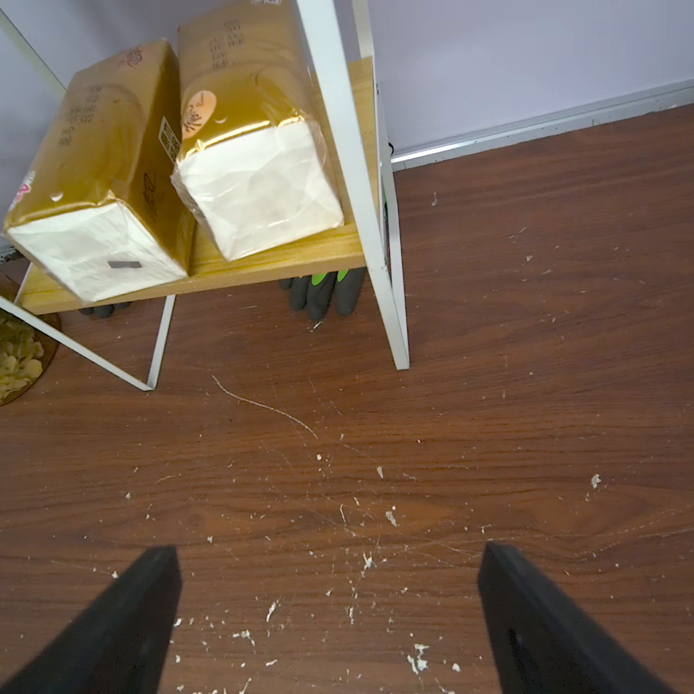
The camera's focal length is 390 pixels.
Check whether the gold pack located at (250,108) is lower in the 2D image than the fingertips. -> no
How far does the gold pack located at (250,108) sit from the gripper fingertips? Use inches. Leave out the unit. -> 7.8
